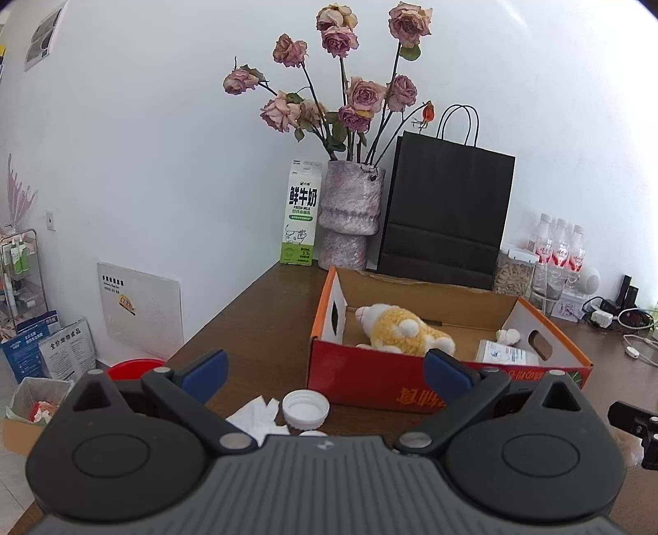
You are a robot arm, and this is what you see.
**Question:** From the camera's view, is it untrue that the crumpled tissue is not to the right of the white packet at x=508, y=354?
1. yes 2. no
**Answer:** 2

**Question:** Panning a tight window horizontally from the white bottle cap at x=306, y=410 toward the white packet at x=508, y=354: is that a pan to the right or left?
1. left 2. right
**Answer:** 2

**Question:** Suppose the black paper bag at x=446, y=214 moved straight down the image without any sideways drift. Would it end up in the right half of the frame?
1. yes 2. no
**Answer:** 1

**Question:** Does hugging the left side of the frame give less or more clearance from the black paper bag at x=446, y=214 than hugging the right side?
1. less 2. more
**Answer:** 2

